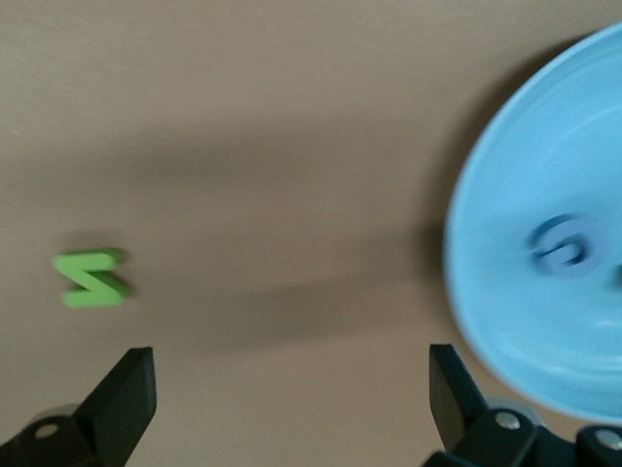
Q: 40 millimeters forward along the gripper axis — would that still leave it short of the blue plate seen at x=599, y=140? (Y/N)
A: Y
Q: Estimate the left/right move needed to align the gripper with the blue plate seen at x=599, y=140. Use mm.
A: Right by 142 millimeters
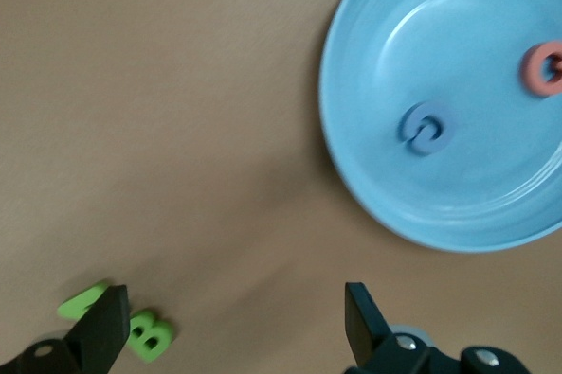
Q: 33 millimeters forward along the gripper axis — would that still leave it short of the blue plate seen at x=436, y=23? (Y/N)
A: Y
Q: Estimate the left/right move needed to align the gripper with the blue plate seen at x=436, y=23. Use mm.
A: Right by 119 millimeters
